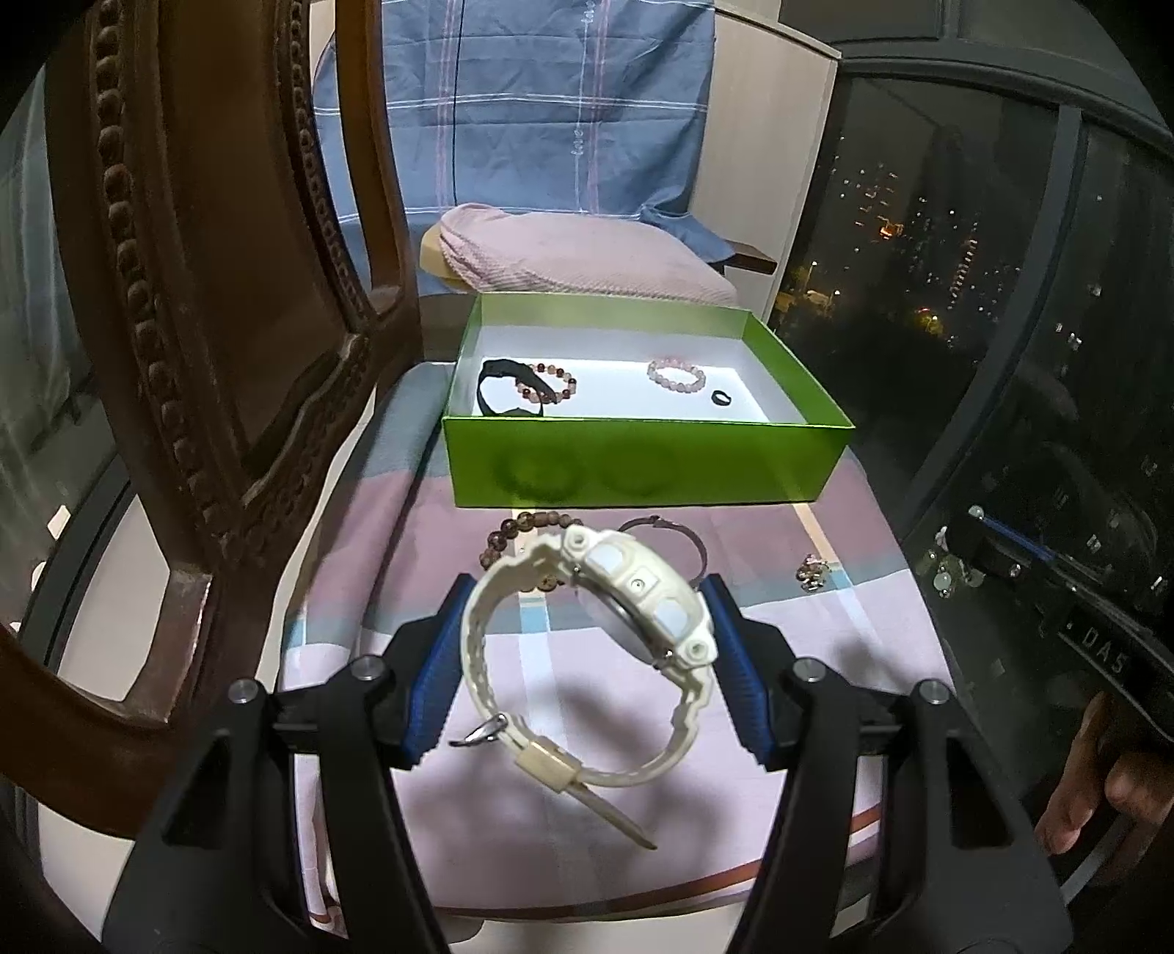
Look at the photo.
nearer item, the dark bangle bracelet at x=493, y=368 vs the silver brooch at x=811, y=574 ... the silver brooch
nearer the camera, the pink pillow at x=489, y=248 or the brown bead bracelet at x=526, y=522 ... the brown bead bracelet
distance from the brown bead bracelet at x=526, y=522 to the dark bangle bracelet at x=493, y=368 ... 11.5 centimetres
